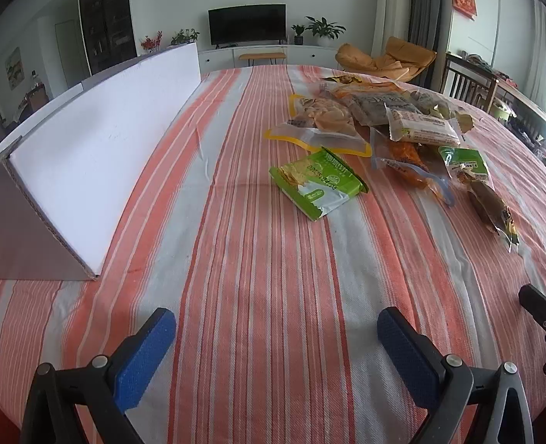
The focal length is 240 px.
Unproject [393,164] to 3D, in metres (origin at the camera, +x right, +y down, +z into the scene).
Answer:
(0.103, -0.051, 0.182)

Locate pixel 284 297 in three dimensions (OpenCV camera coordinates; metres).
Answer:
(0.006, 0.041, 0.126)

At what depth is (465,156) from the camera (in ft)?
0.62

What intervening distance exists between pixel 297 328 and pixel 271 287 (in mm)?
28

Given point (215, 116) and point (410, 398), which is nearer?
point (410, 398)

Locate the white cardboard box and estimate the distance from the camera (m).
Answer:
(90, 157), 0.123 m

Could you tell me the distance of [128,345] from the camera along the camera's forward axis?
0.07 metres

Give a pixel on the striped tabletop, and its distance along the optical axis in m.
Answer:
(256,269), 0.138 m

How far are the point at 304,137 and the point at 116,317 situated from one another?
21.1cm

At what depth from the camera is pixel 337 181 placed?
17.9cm

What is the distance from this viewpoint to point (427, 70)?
1634mm

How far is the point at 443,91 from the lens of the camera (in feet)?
5.23

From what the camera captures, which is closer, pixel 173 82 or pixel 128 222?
pixel 128 222

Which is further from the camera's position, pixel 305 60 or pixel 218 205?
pixel 305 60

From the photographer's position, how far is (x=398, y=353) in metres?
0.08

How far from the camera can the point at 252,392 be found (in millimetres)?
91

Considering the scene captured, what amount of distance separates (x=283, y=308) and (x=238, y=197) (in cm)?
9.6

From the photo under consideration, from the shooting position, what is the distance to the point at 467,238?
0.15 meters

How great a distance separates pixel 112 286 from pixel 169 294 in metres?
0.05
